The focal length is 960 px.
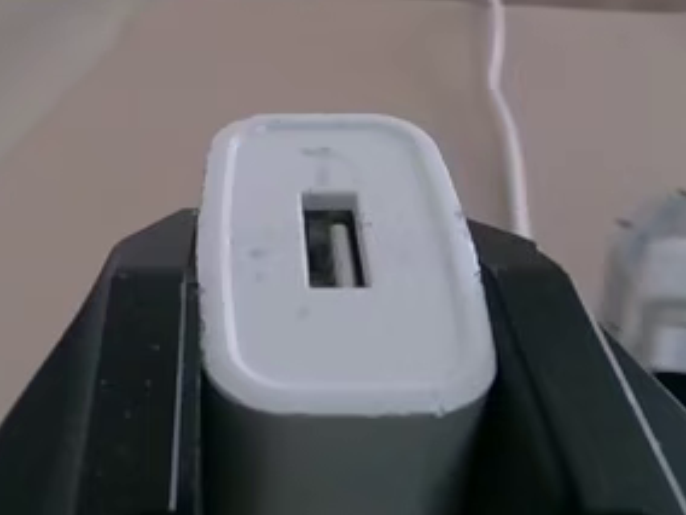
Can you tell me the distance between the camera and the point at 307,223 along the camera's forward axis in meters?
0.08

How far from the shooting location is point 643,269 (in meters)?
0.20

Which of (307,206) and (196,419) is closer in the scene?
(196,419)

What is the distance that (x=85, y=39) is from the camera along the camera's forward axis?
0.62 meters

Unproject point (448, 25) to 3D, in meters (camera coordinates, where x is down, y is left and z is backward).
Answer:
(-0.155, -0.069, -0.642)

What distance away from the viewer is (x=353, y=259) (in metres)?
0.08

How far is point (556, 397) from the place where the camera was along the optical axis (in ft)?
0.22

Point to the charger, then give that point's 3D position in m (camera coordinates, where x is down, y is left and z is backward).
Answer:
(344, 315), at (0.004, 0.000, -0.073)

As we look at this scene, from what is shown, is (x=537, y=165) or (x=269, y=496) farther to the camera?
(x=537, y=165)

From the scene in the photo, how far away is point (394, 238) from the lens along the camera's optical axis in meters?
0.08

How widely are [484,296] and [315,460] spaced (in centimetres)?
1.9

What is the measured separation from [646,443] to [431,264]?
0.02m

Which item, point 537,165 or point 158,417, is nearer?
point 158,417

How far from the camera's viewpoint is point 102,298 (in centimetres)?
7.4

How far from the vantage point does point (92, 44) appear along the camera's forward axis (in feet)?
2.02

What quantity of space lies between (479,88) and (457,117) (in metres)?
0.04

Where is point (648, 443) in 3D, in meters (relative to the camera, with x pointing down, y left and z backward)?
(0.012, -0.019, -0.066)

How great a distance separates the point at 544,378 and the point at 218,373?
23 mm
